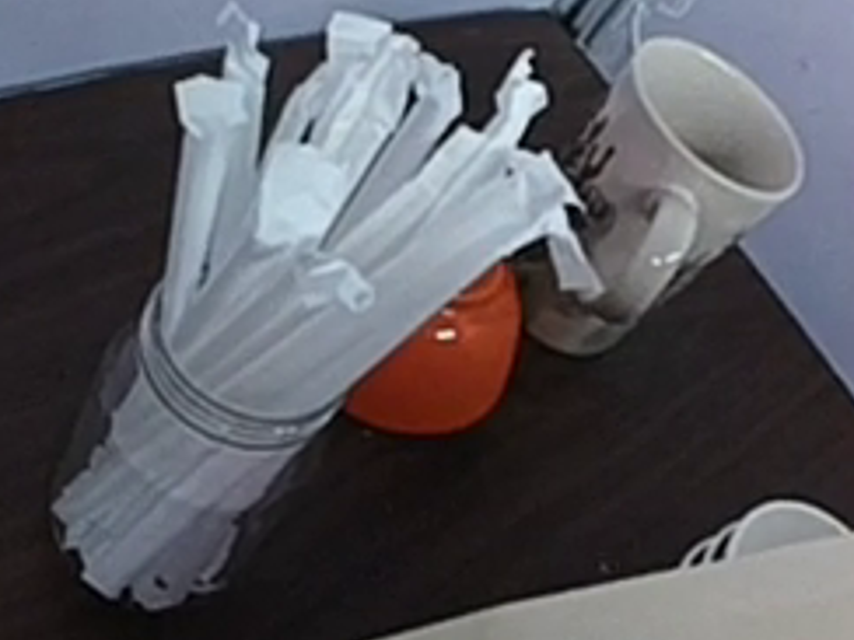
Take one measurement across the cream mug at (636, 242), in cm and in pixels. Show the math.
True size: about 15.4 cm
Edges: (568, 351), (743, 77)
Apparent size = sqrt((743 - 568)^2 + (351 - 77)^2) = 325 px
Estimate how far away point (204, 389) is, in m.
0.300
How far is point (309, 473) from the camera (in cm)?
46.1
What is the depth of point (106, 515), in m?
0.357
